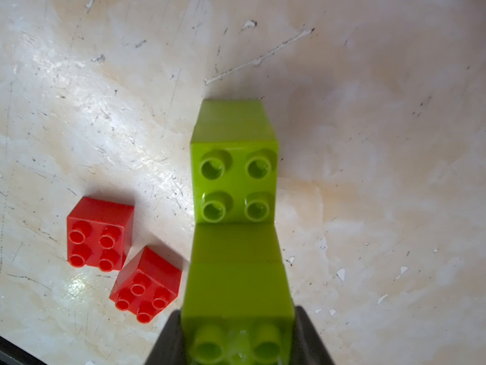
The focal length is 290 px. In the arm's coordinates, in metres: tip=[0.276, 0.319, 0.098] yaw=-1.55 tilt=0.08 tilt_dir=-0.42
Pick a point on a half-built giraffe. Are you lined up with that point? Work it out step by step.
Half-built giraffe: pixel (235, 180)
Going straight down, the gripper lands at: (235, 325)
Gap right in the image ≈ 0.001 m
Gap up in the image ≈ 0.037 m
Image right, in the arm's axes = (cos(yaw), sin(yaw)) = (cos(-1.55), sin(-1.55)) = (0.021, -1.000)
Image up, in the arm's axes = (-sin(yaw), cos(yaw)) = (1.000, 0.021)
Move = gap right × image right + gap up × image up = 0.001 × (0.021, -1.000) + 0.037 × (1.000, 0.021) = (0.037, 0.000) m
New position = tip + move = (0.276, 0.319) + (0.037, 0.000) = (0.313, 0.319) m
Distance to move = √(0.037² + 0.000²) = 0.037 m
Lined up (within 0.02 m)? 0.037 ≥ 0.02, so no
